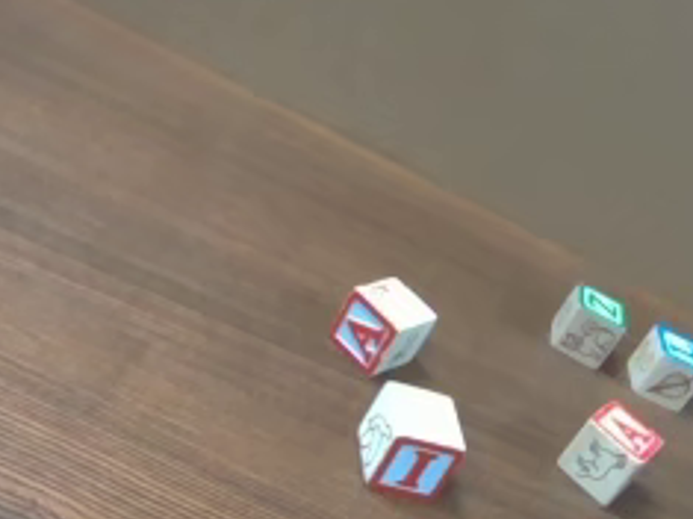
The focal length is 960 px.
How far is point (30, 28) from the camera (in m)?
0.551
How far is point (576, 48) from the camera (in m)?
0.584
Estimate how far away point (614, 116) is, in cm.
59.9
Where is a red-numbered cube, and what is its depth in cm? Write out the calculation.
Location: (384, 322)
Edge pixels: (355, 357), (412, 290)
Size in pixels = sqrt((412 - 355)**2 + (357 - 290)**2) = 88 px
Physical size ~ 3.9 cm
Distance = focal length * physical size / size in pixels = 960 * 3.9 / 88 = 42.5 cm
